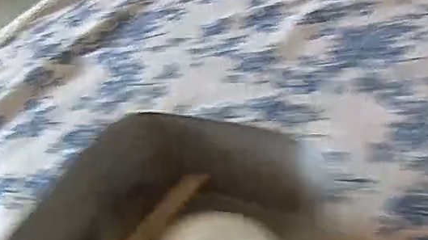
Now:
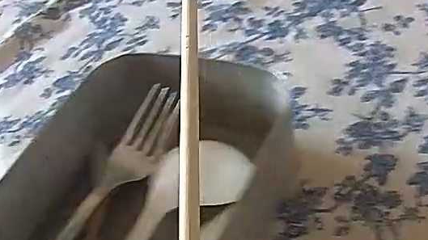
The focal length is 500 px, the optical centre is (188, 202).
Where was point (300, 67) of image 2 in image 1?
[337, 127]
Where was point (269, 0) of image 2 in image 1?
[301, 48]
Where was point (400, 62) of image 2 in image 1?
out of view
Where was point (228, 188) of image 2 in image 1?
out of view
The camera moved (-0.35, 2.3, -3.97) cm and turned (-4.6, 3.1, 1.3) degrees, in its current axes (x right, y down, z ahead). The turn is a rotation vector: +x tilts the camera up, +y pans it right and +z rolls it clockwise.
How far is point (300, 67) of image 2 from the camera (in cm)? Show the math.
Match in image 1: (337, 127)
Lens distortion: too large to triangulate
Depth ≈ 33.4 cm
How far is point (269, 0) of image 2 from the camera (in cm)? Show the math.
Match in image 1: (301, 48)
Lens distortion: too large to triangulate
Depth ≈ 40.2 cm
